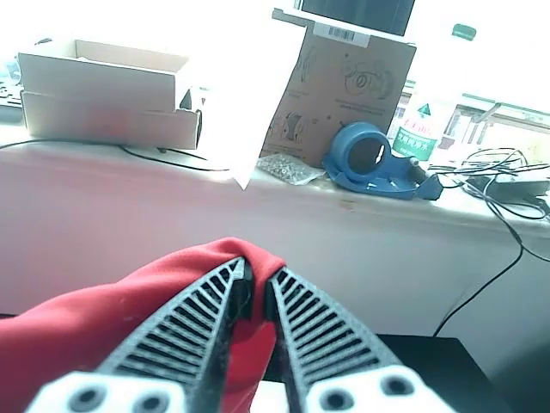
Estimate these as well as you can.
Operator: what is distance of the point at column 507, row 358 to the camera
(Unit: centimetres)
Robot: 72 centimetres
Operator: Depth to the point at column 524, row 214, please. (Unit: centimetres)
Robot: 56 centimetres
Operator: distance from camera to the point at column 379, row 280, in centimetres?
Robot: 59 centimetres
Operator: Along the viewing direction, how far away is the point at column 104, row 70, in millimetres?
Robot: 427 millimetres
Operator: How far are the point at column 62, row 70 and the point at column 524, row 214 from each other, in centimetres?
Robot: 62 centimetres
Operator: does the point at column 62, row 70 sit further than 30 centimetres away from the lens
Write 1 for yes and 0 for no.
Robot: 1
